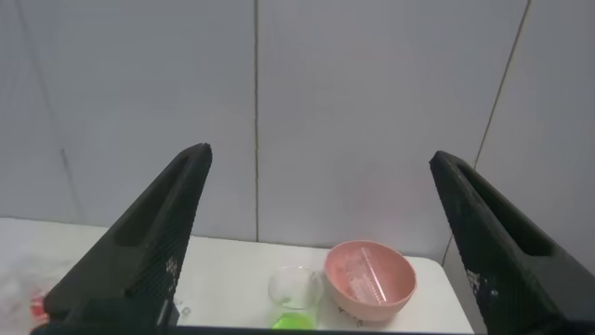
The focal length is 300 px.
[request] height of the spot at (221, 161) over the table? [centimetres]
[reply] 18.7cm
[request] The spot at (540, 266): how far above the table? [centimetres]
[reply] 37.9cm
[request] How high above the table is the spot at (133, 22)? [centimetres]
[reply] 42.6cm
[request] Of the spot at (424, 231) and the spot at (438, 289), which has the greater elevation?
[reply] the spot at (424, 231)
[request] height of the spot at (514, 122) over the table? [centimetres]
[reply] 30.1cm
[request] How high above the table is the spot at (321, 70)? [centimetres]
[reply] 36.4cm
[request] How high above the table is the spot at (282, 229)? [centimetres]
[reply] 4.3cm
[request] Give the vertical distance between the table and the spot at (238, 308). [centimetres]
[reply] 0.0cm
